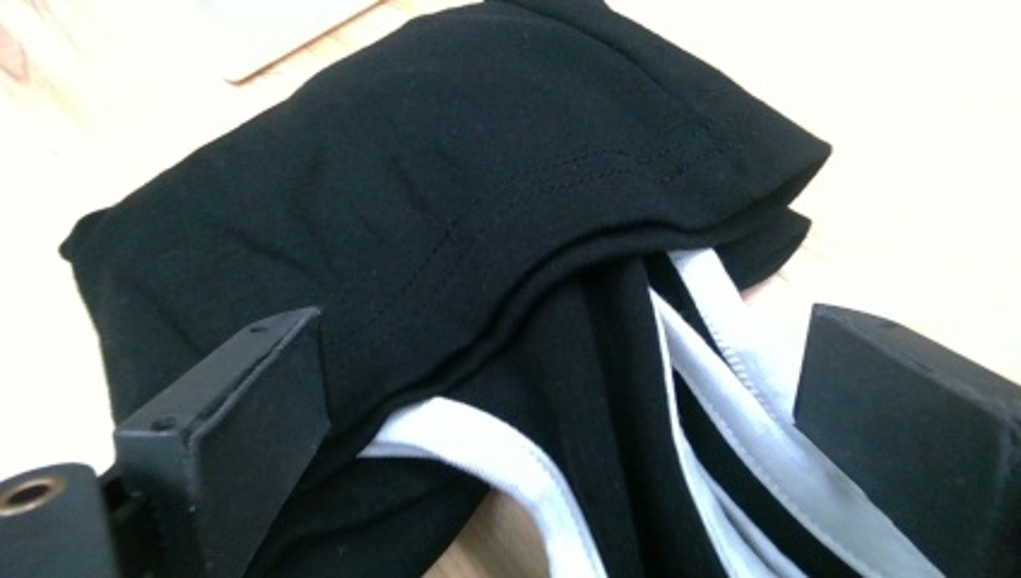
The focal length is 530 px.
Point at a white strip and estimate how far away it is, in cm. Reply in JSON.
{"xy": [441, 429], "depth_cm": 9.5}
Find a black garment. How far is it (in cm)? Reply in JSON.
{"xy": [449, 198], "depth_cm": 10.8}
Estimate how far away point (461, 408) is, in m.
0.100
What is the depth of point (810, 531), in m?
0.082
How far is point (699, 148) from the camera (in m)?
0.115
